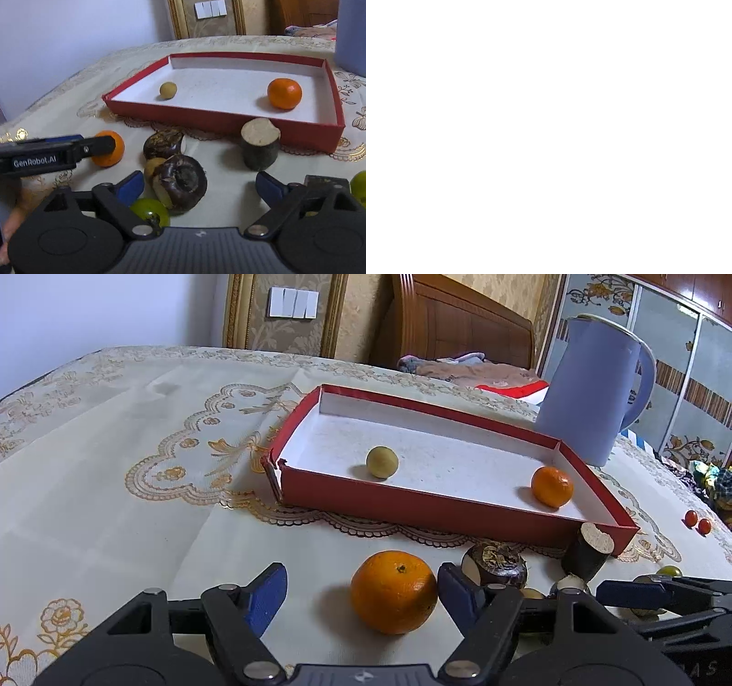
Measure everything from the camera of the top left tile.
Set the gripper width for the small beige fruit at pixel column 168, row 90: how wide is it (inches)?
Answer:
I'd estimate 1.1 in.
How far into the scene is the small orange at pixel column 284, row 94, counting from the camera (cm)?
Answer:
21.5 cm or so.
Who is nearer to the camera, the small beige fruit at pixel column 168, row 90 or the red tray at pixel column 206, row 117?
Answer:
I'd say the red tray.
